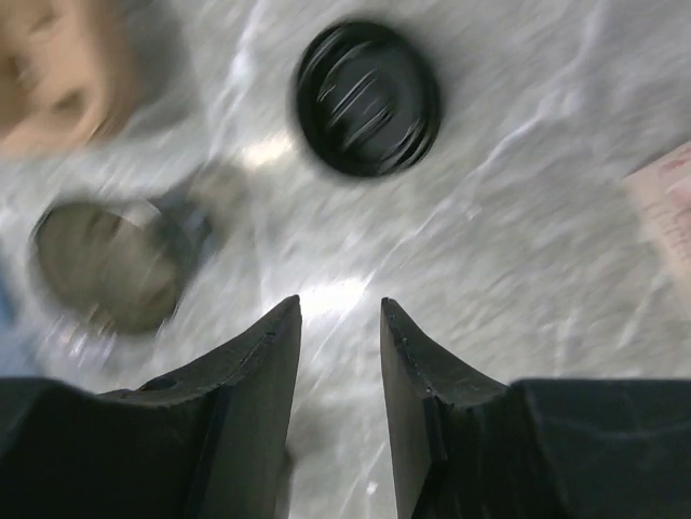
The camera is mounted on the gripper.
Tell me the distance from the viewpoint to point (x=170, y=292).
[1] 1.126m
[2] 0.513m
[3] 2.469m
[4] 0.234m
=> [4]
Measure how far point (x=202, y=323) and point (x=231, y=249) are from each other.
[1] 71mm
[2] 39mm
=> [1]
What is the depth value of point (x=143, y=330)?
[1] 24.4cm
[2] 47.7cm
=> [1]
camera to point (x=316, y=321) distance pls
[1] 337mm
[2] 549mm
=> [1]
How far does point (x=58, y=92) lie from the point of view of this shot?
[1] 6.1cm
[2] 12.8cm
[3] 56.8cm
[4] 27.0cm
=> [4]
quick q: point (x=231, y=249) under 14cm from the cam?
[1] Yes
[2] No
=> [2]
